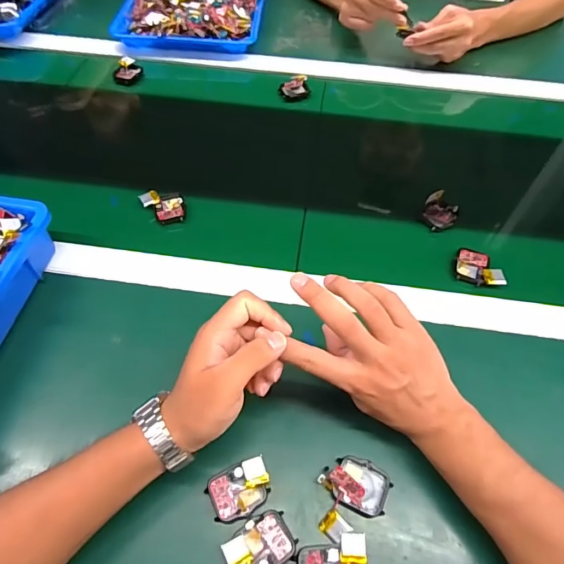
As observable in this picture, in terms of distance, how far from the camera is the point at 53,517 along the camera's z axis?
281mm

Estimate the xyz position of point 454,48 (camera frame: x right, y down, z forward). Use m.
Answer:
(0.272, -0.367, 0.667)

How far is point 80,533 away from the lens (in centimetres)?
29.1

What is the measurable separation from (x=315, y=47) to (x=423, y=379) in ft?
2.119

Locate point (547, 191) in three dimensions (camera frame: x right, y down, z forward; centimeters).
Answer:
(50.6, -17.2, 80.7)

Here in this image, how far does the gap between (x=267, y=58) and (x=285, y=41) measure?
6.8cm

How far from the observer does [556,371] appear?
0.427m

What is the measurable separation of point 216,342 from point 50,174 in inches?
68.76

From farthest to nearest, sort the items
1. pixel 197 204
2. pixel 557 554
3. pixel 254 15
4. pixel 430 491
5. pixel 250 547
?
1. pixel 254 15
2. pixel 197 204
3. pixel 430 491
4. pixel 250 547
5. pixel 557 554

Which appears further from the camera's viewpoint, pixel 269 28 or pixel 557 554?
pixel 269 28

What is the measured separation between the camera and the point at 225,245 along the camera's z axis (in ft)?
1.749

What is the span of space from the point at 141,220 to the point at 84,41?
1.418ft

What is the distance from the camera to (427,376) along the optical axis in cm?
33.2

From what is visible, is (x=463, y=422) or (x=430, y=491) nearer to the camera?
(x=463, y=422)

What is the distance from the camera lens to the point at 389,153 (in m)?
1.136

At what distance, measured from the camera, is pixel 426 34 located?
0.648m

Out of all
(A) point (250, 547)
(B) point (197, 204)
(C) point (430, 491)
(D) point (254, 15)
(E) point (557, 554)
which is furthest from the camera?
(D) point (254, 15)

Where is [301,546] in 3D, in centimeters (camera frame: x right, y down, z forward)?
(1.6, 20.9, 33.5)

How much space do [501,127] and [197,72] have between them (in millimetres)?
576

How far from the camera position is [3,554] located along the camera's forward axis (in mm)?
268

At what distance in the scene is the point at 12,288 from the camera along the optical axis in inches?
16.01

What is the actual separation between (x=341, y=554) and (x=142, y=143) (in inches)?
48.85

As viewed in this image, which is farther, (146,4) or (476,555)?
(146,4)
